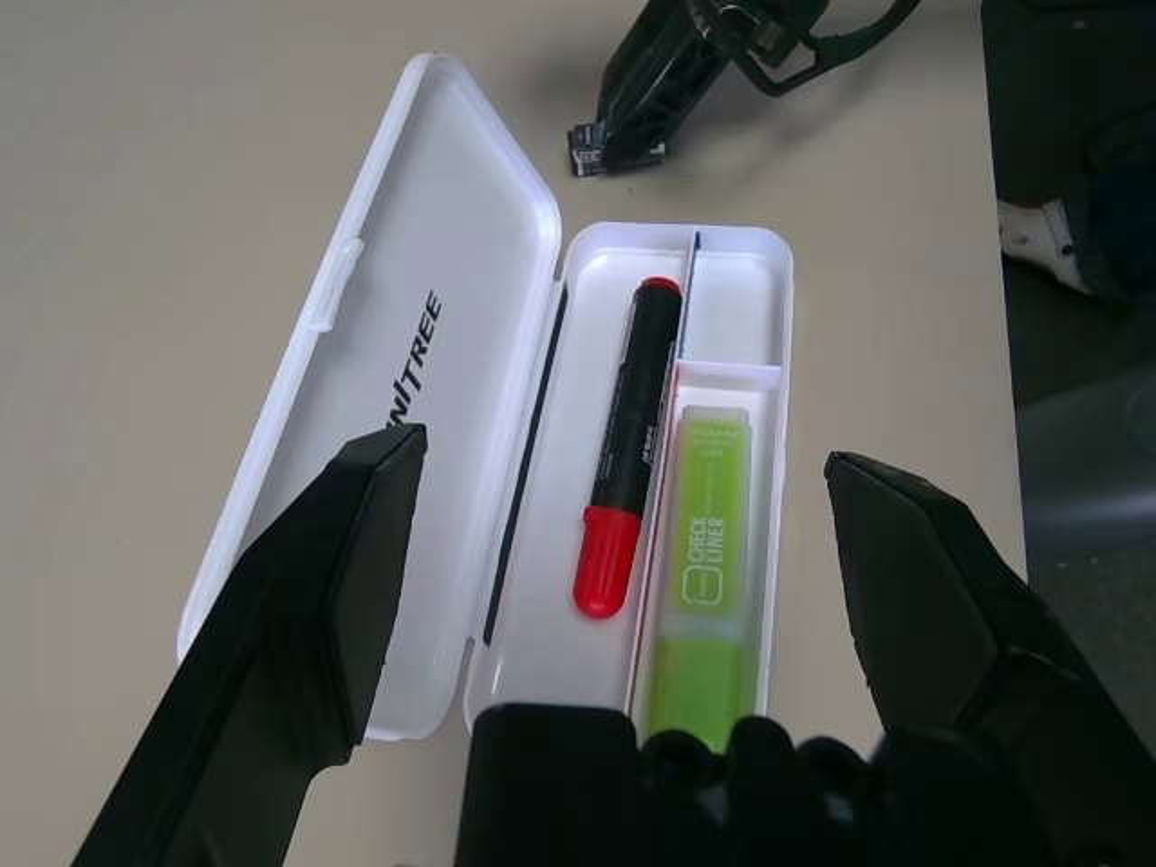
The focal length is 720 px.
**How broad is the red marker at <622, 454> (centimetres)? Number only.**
1.7

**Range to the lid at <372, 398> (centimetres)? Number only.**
20.0

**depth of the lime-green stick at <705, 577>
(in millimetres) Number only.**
217

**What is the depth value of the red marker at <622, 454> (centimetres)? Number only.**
23.7

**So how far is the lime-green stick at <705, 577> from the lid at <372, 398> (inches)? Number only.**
4.4

